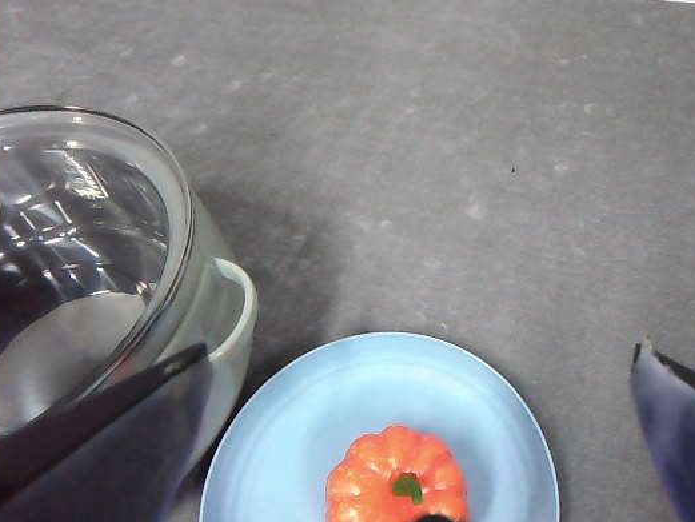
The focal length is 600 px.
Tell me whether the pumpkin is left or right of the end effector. left
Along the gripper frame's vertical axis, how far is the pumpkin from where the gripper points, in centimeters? down 15.6 cm
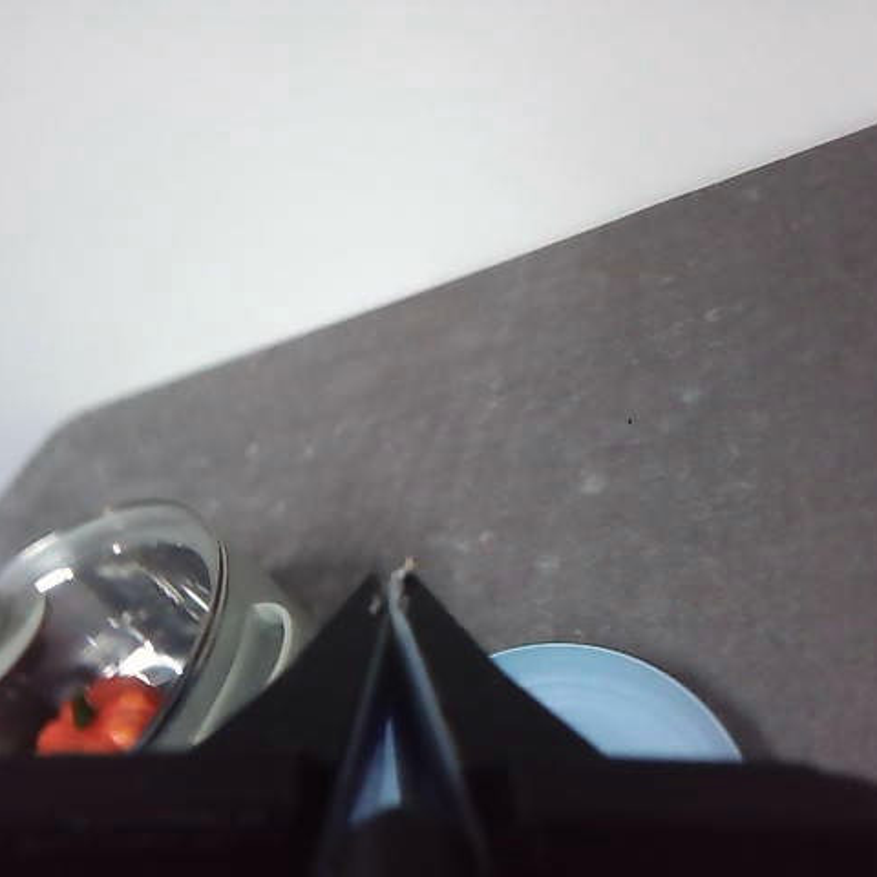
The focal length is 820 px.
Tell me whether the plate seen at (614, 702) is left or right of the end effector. right
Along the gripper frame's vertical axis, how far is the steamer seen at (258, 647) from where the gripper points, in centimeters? down 15.8 cm
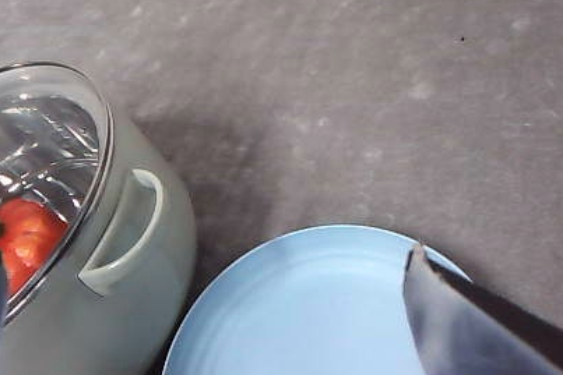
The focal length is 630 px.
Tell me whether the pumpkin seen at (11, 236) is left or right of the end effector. left
